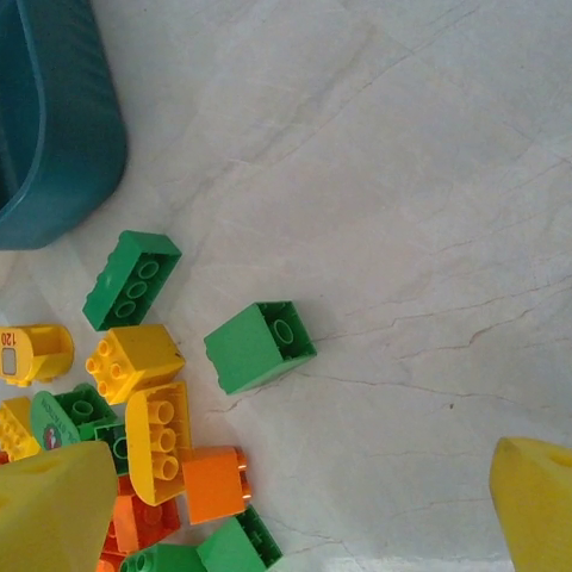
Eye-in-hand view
Input: will need to grip the yellow lego at <136, 358>, how wide is it
Output: approximately 4.8 centimeters
Input: Say how far the green lego at <242, 547> is from the yellow lego at <136, 358>.
Output: approximately 11.5 centimeters
